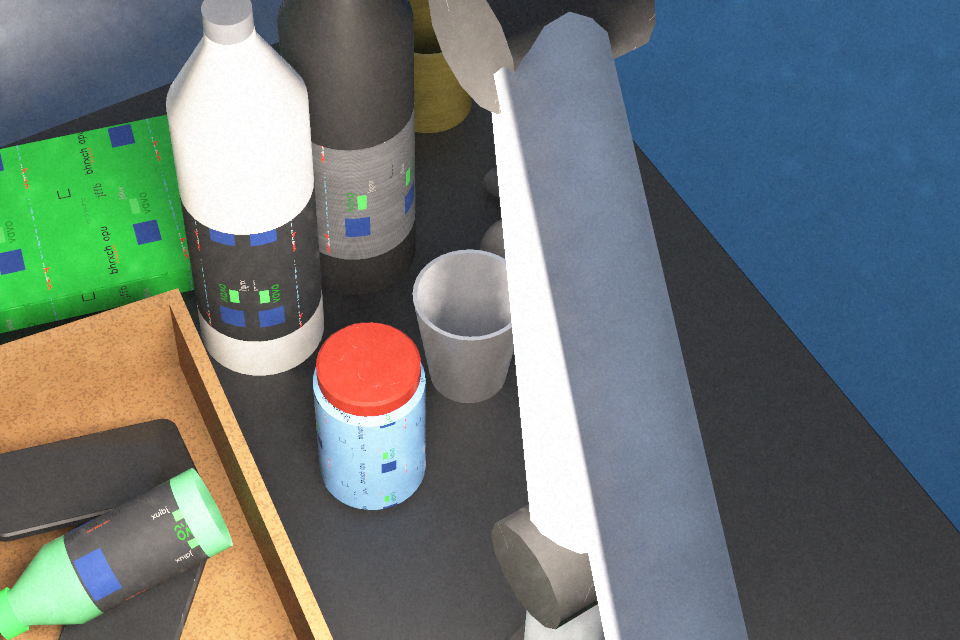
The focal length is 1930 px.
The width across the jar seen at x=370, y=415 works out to 7 cm.
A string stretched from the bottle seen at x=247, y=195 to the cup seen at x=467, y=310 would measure 21 cm.
